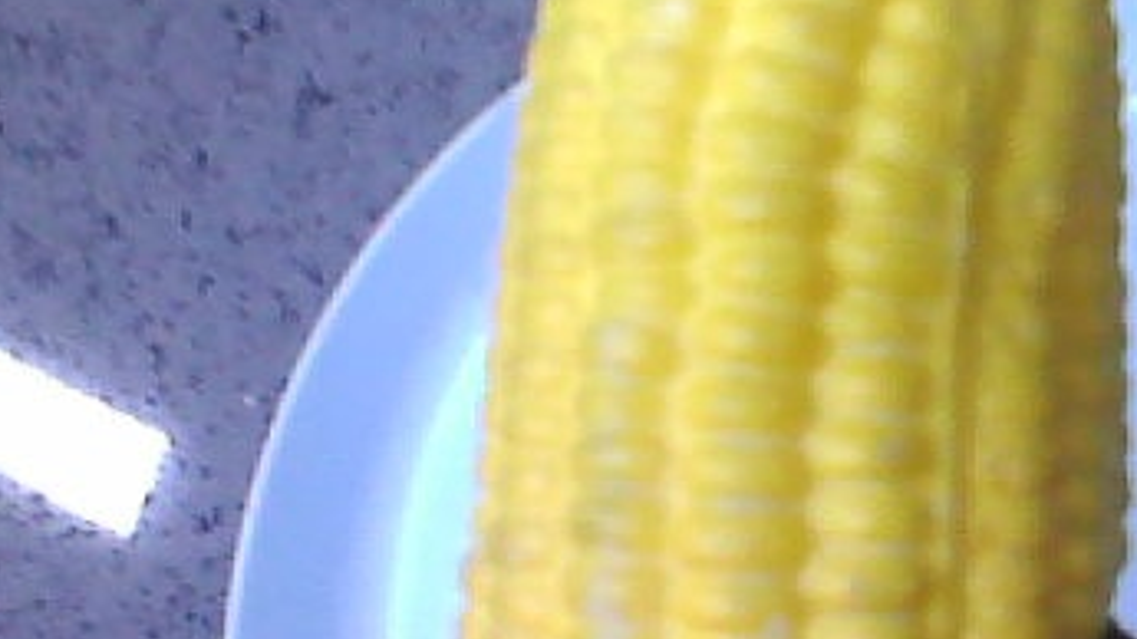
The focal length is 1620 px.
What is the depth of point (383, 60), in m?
0.271
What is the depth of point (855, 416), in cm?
9.6
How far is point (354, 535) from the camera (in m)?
0.238
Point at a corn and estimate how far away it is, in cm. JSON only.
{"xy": [795, 551], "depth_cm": 9.4}
